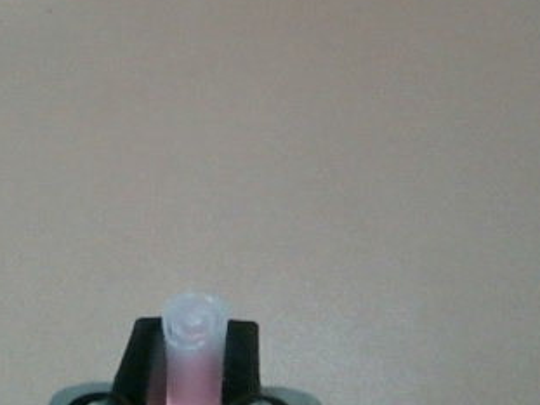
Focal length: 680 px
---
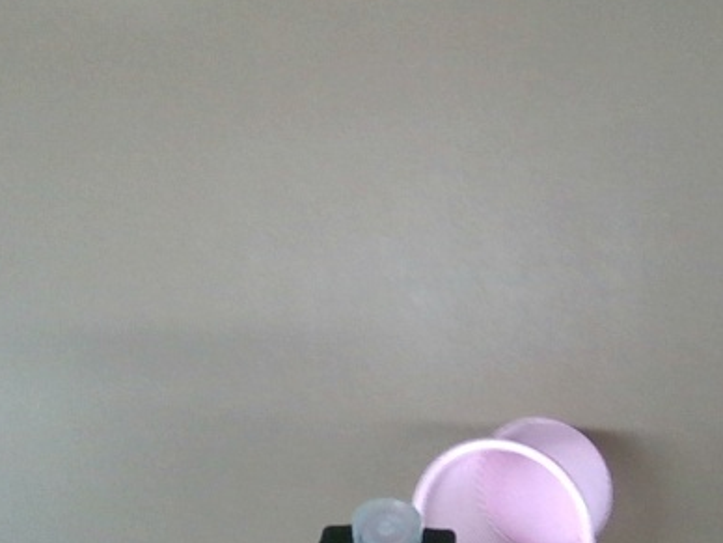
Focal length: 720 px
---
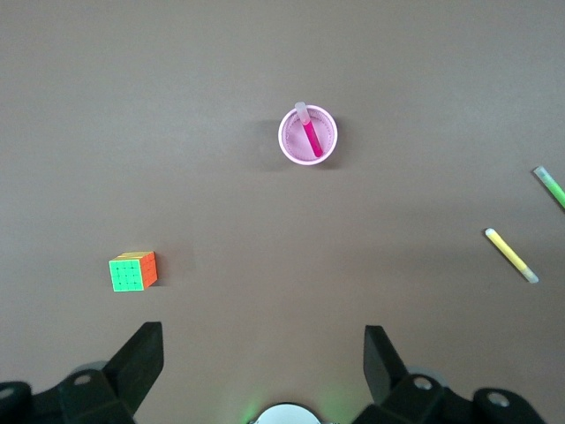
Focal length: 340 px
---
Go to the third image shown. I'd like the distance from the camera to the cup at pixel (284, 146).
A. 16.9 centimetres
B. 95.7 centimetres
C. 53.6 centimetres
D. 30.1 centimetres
C. 53.6 centimetres
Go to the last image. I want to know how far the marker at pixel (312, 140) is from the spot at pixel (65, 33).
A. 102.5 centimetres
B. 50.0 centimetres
B. 50.0 centimetres
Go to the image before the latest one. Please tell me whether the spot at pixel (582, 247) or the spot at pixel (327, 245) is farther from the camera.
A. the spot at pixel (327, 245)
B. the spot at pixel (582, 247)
A. the spot at pixel (327, 245)
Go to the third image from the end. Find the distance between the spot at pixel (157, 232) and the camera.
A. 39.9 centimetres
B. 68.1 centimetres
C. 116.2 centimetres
A. 39.9 centimetres
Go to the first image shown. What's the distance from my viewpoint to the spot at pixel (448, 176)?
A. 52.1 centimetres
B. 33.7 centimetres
B. 33.7 centimetres
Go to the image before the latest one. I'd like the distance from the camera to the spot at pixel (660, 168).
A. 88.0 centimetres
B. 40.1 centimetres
B. 40.1 centimetres
